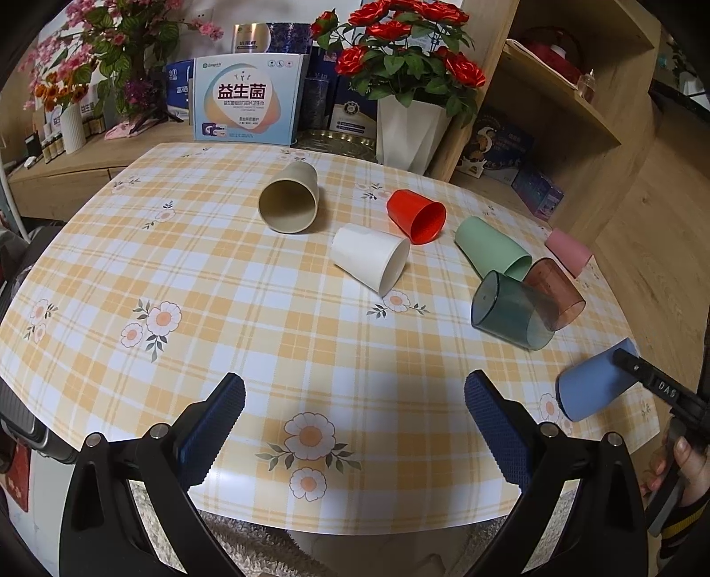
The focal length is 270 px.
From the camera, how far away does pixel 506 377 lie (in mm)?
258

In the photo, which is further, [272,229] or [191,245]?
[272,229]

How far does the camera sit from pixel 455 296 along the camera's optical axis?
12.58 inches

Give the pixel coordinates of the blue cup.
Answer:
[593, 386]

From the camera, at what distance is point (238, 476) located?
0.15 m

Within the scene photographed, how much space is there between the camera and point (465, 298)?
0.32 metres

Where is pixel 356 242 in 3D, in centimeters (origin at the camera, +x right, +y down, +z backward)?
(0.2, -5.1, -26.5)

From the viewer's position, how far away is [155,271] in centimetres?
24.6

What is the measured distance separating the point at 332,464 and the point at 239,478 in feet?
0.23

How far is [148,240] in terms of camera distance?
0.883 feet

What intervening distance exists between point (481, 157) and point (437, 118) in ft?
1.04

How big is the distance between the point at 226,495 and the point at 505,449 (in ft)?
0.60

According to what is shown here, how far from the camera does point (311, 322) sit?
0.829ft

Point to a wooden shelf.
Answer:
(568, 98)

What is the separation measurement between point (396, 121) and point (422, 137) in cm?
6.3

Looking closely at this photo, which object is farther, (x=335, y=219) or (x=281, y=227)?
(x=335, y=219)

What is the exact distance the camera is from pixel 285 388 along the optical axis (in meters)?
0.21

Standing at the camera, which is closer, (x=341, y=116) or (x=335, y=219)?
(x=335, y=219)

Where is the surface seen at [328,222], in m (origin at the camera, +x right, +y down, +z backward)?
(-0.034, -0.097, -0.357)
